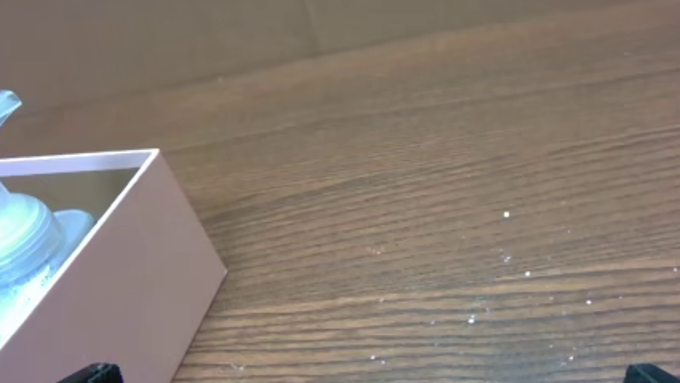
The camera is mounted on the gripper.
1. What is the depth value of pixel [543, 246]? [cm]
30.6 centimetres or so.
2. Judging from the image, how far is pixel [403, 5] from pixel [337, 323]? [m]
roughly 0.382 metres
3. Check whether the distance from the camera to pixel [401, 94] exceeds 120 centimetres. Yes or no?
No
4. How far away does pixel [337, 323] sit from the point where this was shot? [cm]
Roughly 30.0 centimetres from the viewpoint.
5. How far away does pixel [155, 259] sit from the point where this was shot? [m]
0.290 metres from the camera.
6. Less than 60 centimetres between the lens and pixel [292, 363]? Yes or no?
Yes
